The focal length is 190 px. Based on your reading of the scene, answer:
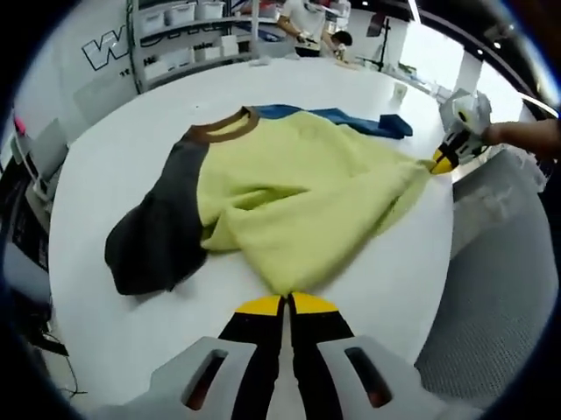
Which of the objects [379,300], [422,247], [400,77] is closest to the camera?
[379,300]

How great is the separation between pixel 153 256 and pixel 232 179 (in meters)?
0.125

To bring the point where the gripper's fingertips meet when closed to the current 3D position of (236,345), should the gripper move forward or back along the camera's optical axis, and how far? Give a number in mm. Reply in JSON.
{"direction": "back", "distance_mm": 69}

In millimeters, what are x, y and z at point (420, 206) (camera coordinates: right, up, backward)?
(201, 6, -222)

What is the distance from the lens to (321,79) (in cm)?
61.5

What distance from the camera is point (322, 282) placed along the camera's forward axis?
0.158 meters

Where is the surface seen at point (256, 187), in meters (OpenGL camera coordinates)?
(-0.030, 0.024, -0.203)

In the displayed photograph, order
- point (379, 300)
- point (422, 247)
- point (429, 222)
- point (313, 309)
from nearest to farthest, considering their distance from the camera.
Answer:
1. point (313, 309)
2. point (379, 300)
3. point (422, 247)
4. point (429, 222)

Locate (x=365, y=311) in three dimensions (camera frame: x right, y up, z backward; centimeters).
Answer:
(7.4, -9.3, -14.1)

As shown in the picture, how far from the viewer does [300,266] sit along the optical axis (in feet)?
0.435

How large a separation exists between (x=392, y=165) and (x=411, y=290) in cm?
18.8

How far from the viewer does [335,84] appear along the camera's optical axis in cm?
57.5

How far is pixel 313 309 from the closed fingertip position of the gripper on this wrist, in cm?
4.2

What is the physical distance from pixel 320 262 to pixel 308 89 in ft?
1.775

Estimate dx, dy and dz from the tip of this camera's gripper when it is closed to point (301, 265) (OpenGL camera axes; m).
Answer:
(0.016, 0.009, -0.009)

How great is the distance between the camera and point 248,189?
20.2 centimetres

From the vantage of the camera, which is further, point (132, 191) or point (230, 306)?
point (132, 191)

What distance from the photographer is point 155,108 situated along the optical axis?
0.414 metres

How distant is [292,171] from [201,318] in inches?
7.72

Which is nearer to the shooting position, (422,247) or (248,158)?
(422,247)

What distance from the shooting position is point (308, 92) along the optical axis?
46.9cm

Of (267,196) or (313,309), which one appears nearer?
(313,309)

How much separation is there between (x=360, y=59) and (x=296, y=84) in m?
1.657

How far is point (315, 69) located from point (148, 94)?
840 millimetres

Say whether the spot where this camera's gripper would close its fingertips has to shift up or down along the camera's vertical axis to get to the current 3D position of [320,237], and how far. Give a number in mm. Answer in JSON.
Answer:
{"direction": "up", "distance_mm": 27}

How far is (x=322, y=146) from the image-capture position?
0.276m

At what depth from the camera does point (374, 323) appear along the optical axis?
5.22 inches
